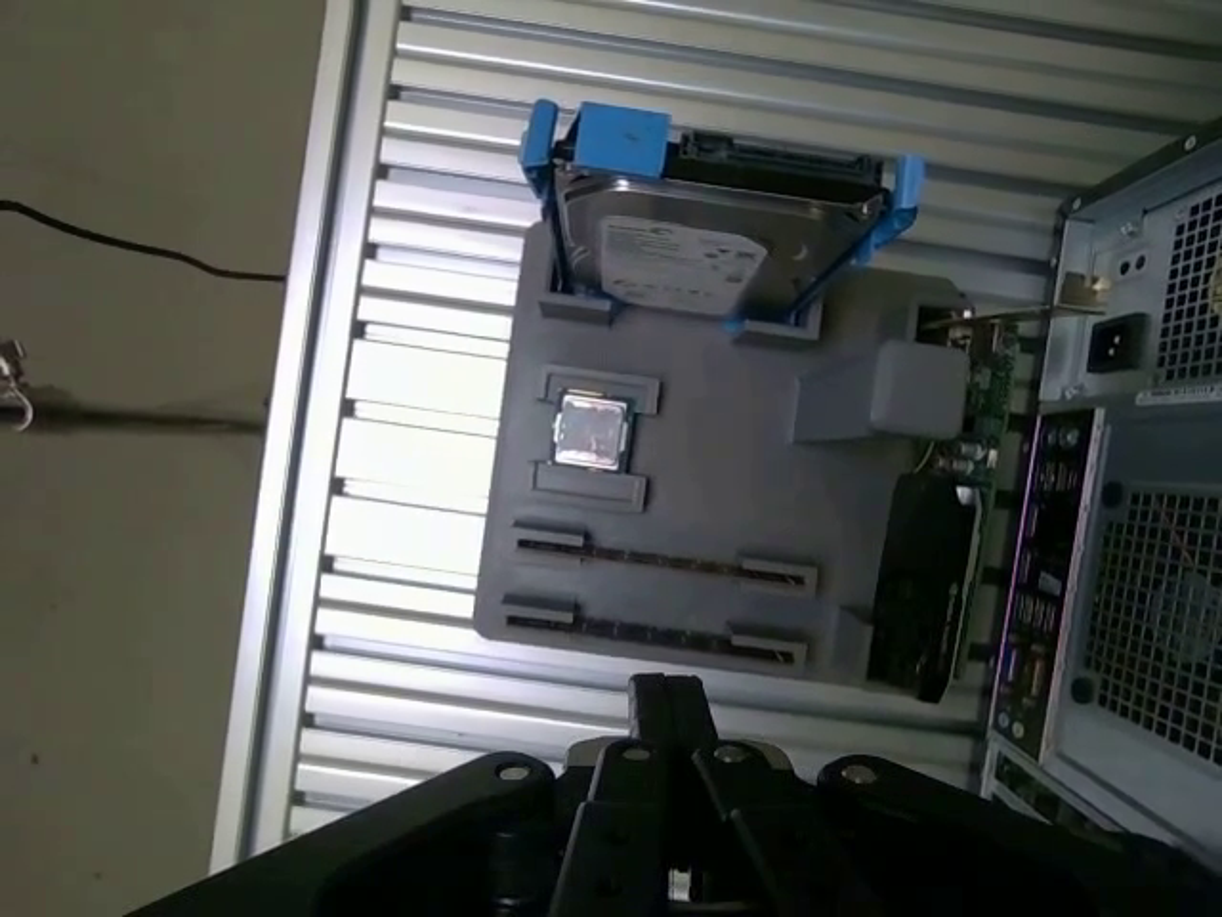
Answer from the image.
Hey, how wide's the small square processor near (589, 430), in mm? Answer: The small square processor near (589, 430): about 35 millimetres.
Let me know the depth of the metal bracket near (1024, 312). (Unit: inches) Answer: I'd say 10.5 inches.
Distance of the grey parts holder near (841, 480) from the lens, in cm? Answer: Somewhere near 36.9 centimetres.
